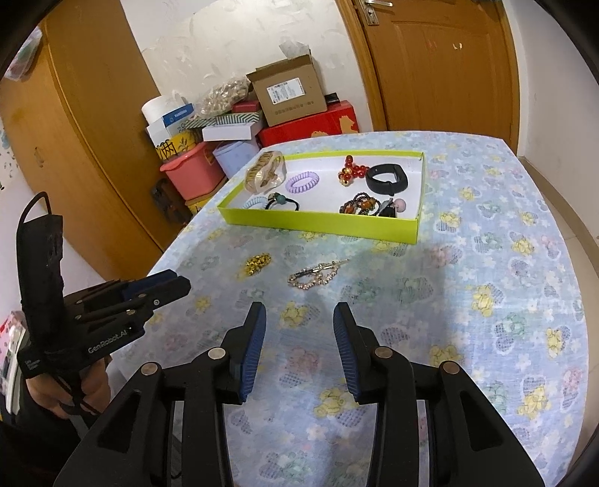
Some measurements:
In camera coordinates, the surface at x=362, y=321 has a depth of 17.9 centimetres.
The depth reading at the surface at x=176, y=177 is 86.5 centimetres.
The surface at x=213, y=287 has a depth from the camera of 26.4 centimetres.
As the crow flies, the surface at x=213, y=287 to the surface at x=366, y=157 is 28.2 centimetres.
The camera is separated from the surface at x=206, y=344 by 20.9 centimetres.
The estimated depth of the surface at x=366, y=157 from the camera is 31.7 centimetres.
